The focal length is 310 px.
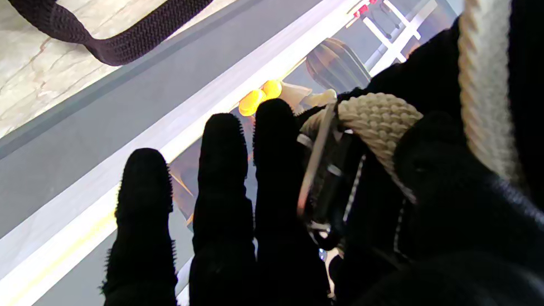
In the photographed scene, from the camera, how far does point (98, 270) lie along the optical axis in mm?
334

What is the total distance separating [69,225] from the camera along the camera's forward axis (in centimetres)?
33.4

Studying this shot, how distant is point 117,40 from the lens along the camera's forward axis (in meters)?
0.31

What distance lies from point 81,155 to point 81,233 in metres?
0.09

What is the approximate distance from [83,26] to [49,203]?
206mm

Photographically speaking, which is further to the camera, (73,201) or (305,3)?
(305,3)

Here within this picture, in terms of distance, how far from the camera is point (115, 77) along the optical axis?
0.40 metres

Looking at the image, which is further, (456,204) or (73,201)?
(73,201)

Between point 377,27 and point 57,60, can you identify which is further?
point 377,27

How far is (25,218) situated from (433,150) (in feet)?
1.28

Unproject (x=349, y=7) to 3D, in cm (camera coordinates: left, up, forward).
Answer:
(-17.4, 32.5, 66.3)

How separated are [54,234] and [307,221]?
1.111 feet

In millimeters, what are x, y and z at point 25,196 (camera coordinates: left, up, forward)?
(260, -46, 326)

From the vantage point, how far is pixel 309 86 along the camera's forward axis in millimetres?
535

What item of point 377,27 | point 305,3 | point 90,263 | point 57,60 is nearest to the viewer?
point 57,60

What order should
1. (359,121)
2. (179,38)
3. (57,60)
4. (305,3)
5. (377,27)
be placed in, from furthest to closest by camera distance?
1. (377,27)
2. (305,3)
3. (179,38)
4. (57,60)
5. (359,121)

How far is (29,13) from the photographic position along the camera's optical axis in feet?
0.51

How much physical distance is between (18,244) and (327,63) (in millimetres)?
519

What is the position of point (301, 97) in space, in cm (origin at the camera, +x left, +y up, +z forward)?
(-5.1, 9.5, 51.7)

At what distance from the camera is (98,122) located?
0.38 metres

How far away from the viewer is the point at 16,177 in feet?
1.07

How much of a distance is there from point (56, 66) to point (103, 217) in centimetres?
16.8

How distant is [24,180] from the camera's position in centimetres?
33.0
